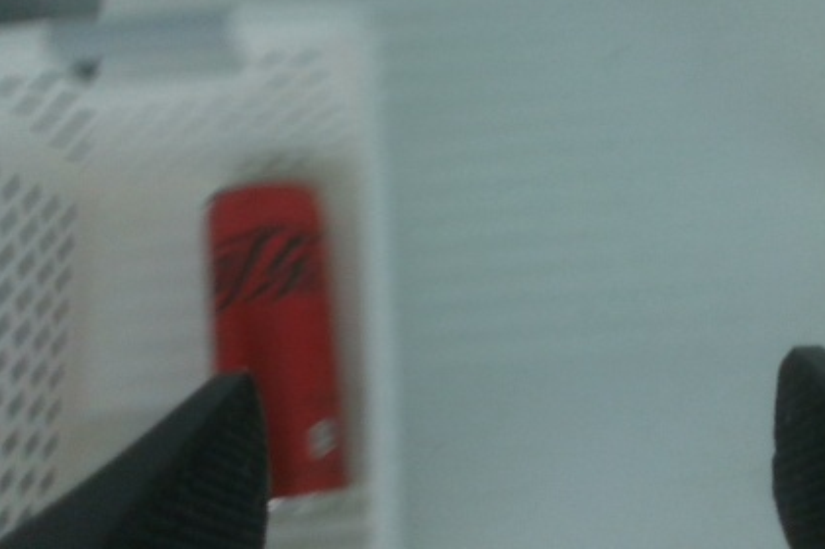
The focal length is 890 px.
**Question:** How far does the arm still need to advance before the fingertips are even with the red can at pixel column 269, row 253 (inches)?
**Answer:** Approx. 10.6 inches.

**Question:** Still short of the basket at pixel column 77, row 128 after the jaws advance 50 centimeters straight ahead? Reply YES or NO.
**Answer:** NO

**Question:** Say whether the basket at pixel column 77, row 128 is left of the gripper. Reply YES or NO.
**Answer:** YES

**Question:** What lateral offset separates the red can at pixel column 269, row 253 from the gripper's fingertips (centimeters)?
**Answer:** Approximately 10.8 centimeters left.

